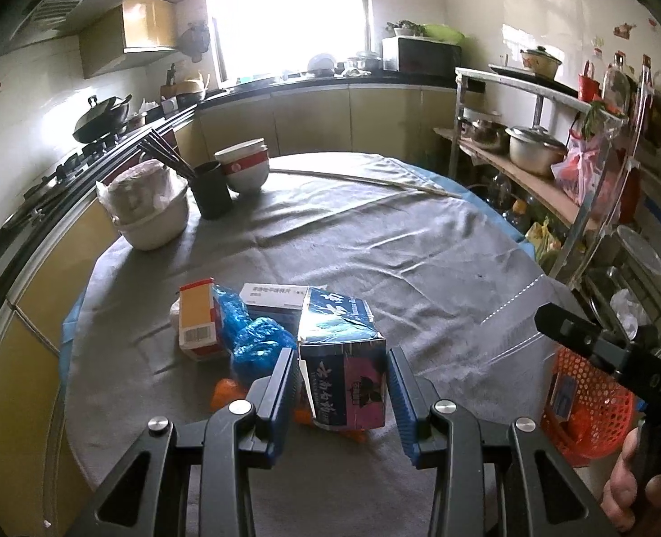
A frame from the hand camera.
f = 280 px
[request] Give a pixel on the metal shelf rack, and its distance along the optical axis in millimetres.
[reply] (547, 184), 628 mm
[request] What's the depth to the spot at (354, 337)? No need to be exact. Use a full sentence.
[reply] The z-distance from the camera to the spot at (354, 337) is 123 mm.
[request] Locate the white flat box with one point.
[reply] (274, 296)
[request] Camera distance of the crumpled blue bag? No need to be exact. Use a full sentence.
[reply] The estimated depth of the crumpled blue bag from the camera is 239 mm.
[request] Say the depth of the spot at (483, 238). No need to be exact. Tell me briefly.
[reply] The camera depth at the spot at (483, 238) is 408 mm.
